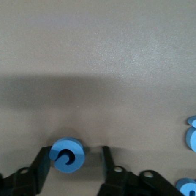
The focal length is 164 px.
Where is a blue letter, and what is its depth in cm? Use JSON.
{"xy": [67, 155], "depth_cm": 14.4}
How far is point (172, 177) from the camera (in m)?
0.151
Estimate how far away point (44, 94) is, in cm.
14.8
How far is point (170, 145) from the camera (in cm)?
14.8
